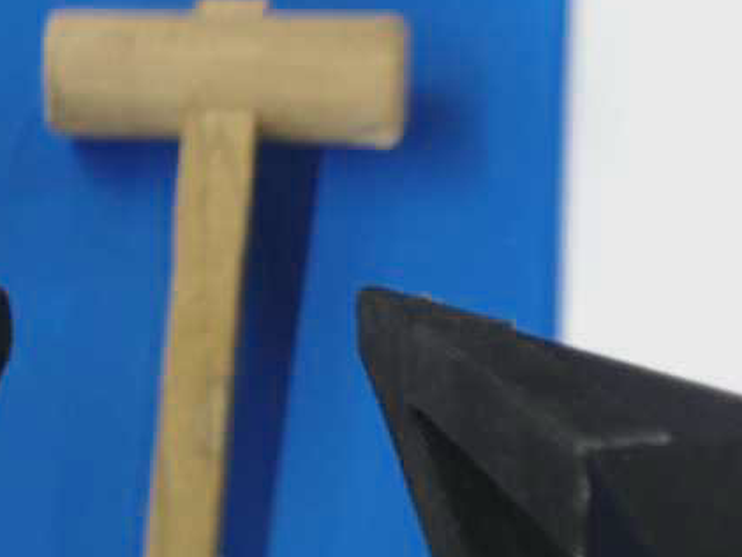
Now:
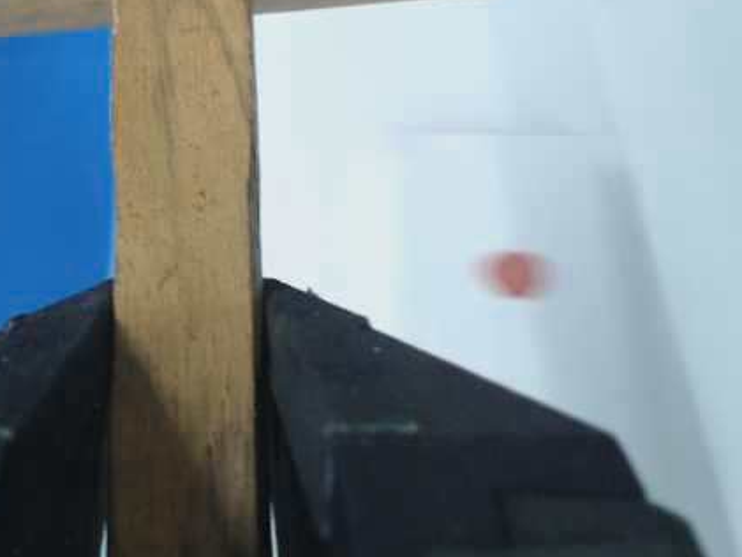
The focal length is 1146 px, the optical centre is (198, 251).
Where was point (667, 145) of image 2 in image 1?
out of view
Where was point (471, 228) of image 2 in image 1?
out of view
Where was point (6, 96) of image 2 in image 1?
out of view
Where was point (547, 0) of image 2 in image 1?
out of view
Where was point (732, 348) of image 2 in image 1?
out of view
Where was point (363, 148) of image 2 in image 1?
out of view
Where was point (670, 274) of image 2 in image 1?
out of view
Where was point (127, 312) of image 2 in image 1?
moved
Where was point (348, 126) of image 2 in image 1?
out of view
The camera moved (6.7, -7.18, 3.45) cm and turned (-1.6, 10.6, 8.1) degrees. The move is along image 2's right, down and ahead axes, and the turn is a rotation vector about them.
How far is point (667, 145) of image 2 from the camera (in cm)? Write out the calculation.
In image 1: out of view, so can't triangulate
Depth by eye: about 35.5 cm
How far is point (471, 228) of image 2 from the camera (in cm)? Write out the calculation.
In image 1: out of view, so can't triangulate
Depth by eye: about 32.2 cm
